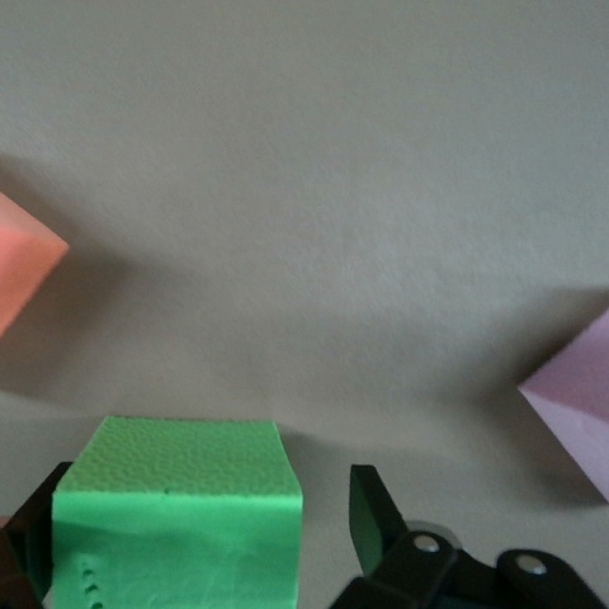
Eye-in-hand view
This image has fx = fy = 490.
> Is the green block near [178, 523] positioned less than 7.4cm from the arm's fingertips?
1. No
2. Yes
2
